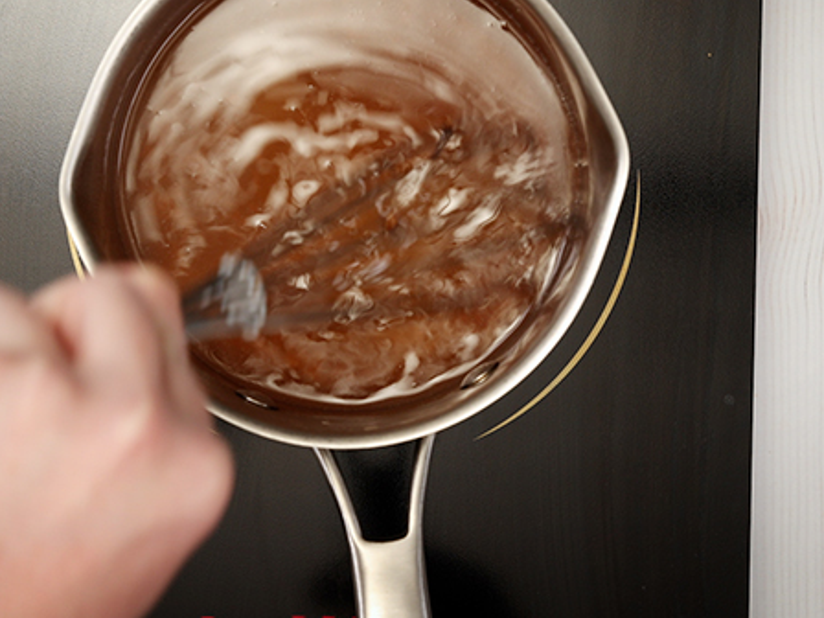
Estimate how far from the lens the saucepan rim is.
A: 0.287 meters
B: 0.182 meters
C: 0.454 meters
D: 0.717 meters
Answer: A
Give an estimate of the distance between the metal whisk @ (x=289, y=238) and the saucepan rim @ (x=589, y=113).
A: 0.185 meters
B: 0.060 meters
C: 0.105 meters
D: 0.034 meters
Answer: C
